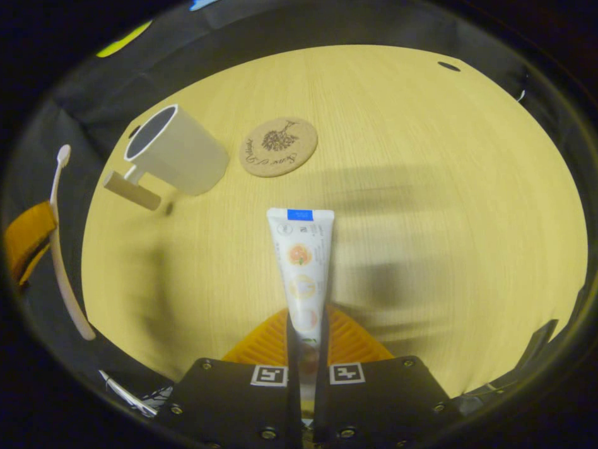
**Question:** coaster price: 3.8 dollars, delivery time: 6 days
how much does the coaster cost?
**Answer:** 3.8 dollars

**Question:** Out of the round cork coaster at (278, 148) and pixel (410, 274), which one is the farther away? Tell me briefly.
**Answer:** The round cork coaster at (278, 148), it's more distant.

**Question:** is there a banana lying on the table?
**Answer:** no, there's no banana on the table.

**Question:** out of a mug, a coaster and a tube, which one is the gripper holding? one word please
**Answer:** tube

**Question:** Of the two, pixel (358, 215) and pixel (275, 105), which is closest to the camera? Tell me briefly.
**Answer:** Should be pixel (358, 215).

**Question:** how far away is the round cork coaster at (278, 148) from the desk at (406, 155)
Answer in centimetres. Tell me briefly.
**Answer:** That's roughly 13.7 cm.

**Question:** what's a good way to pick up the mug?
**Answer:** grab it by the handle, keeping it upright

